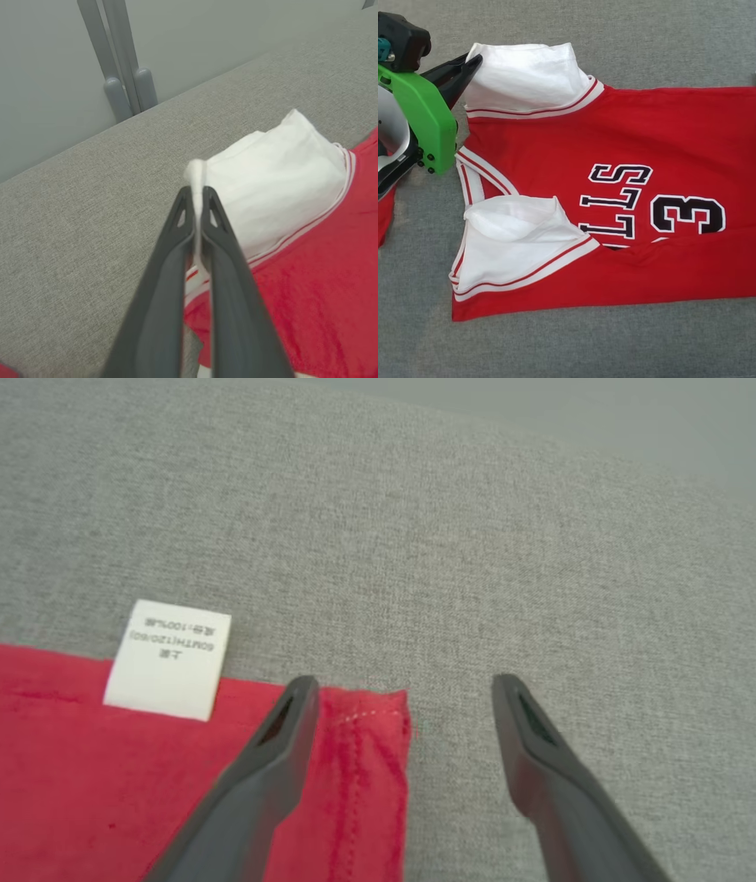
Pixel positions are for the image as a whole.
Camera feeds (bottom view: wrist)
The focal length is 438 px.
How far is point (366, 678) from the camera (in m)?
0.143
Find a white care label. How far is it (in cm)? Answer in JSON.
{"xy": [167, 657], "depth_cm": 12.2}
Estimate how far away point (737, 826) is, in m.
0.149
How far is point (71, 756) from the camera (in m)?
0.109
